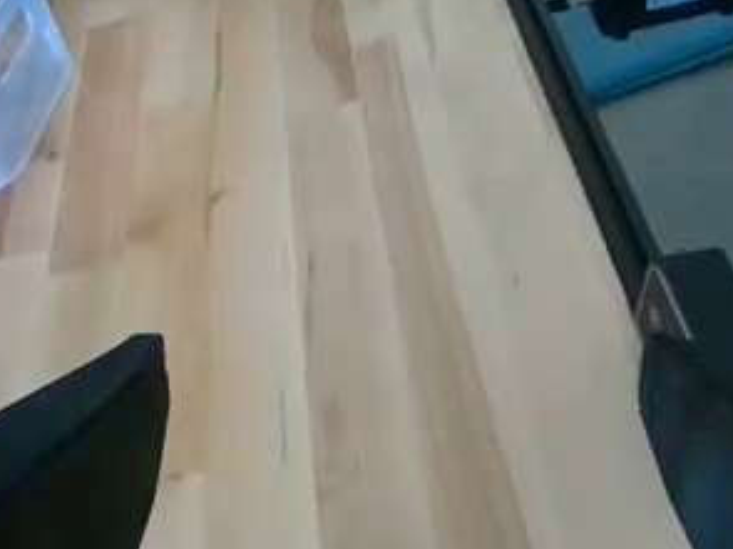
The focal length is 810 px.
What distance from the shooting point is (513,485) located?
0.310 m

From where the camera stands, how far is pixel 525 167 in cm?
39.8

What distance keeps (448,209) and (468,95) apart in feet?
0.264

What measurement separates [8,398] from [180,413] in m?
0.089

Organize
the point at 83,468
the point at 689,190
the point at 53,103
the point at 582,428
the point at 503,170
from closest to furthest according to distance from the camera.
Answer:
the point at 83,468 → the point at 582,428 → the point at 503,170 → the point at 53,103 → the point at 689,190

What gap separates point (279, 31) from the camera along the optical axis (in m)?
0.500

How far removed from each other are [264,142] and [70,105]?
0.145m

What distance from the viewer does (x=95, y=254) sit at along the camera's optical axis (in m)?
0.418

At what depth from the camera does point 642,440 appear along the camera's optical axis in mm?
310

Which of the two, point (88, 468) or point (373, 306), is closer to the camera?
point (88, 468)

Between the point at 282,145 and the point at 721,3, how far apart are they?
0.450 m

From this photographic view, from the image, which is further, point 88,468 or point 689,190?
point 689,190

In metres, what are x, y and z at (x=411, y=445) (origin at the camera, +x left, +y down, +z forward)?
(-0.017, 0.068, 0.327)

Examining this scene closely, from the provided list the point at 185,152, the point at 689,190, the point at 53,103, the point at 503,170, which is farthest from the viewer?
the point at 689,190

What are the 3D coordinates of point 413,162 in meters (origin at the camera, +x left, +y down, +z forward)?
(-0.024, -0.058, 0.415)

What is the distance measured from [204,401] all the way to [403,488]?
0.097 meters

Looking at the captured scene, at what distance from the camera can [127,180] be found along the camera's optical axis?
44.8 centimetres

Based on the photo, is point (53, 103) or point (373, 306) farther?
point (53, 103)

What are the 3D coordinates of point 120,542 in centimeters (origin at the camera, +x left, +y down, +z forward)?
(2.7, 3.0, 9.0)

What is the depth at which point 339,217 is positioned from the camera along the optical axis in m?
0.402

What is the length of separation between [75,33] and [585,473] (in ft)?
1.450

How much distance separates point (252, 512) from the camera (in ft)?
1.057

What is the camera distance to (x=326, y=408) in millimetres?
343
